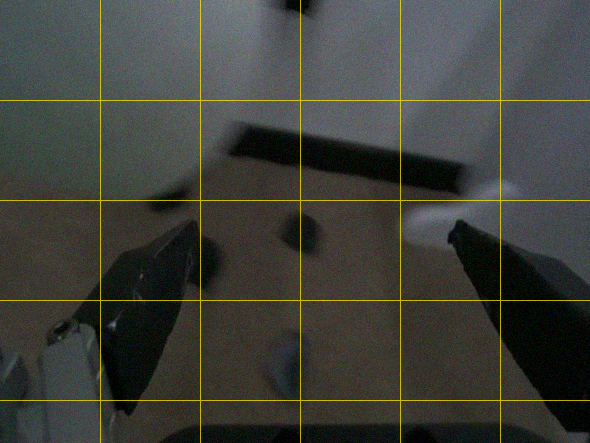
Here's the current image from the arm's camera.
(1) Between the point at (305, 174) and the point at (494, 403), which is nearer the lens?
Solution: The point at (494, 403)
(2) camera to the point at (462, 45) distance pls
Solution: 437 mm
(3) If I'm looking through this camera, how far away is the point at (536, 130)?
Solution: 420 mm
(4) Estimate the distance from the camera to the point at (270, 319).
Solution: 388 mm
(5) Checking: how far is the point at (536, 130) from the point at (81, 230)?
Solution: 649 mm
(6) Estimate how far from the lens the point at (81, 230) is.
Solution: 412 mm
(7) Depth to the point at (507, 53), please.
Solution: 444 mm
